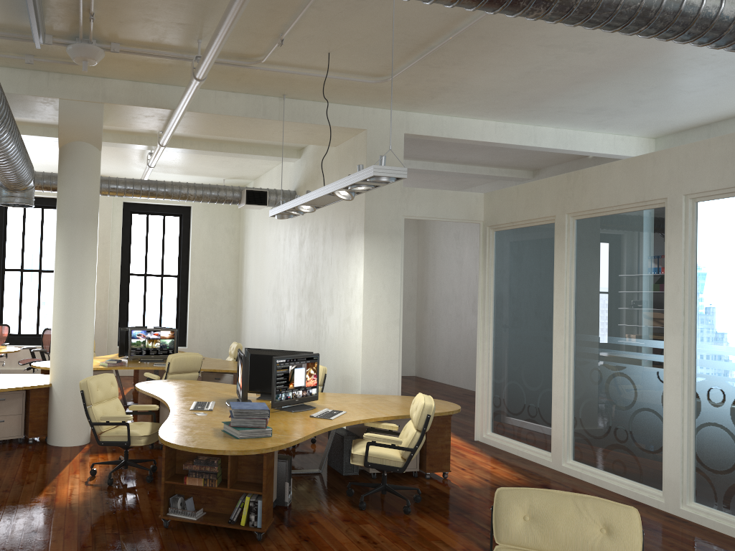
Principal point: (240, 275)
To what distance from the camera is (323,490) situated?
6.25 meters

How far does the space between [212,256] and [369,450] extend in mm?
9589

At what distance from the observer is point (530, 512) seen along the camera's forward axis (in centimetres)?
296

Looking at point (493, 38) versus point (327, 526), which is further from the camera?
point (493, 38)

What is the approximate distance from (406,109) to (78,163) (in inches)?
171

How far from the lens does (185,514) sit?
5099 millimetres

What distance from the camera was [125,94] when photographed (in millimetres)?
7671

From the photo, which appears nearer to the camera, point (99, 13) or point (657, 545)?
point (657, 545)

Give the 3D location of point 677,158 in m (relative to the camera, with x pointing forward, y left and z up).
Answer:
(5.94, -4.09, 1.10)

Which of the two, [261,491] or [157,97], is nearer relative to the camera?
[261,491]

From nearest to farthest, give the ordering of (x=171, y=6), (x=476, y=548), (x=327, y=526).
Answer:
(x=476, y=548), (x=327, y=526), (x=171, y=6)

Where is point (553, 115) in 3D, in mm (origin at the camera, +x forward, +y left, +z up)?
(8561, -4215, 2148)

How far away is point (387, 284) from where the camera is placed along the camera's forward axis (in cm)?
844

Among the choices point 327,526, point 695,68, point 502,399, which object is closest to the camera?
point 327,526

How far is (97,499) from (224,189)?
6225 mm

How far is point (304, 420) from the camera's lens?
5.96 m

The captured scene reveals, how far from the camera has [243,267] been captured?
47.9 feet

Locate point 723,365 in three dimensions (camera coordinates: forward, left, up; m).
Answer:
(5.53, -4.20, -0.78)

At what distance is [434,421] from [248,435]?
102 inches

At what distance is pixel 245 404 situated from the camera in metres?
5.39

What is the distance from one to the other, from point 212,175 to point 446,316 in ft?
20.8

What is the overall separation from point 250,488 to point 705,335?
4.30 m

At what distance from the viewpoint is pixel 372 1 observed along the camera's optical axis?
5456mm
